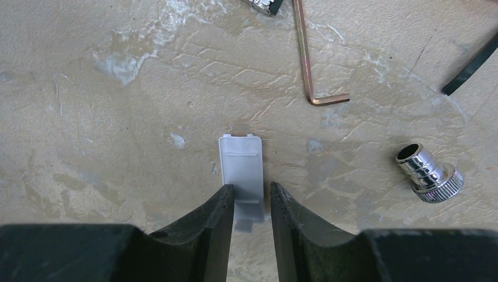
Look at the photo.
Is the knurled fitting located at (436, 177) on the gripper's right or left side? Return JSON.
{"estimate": "right"}
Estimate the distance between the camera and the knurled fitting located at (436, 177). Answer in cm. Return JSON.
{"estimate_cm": 13.1}
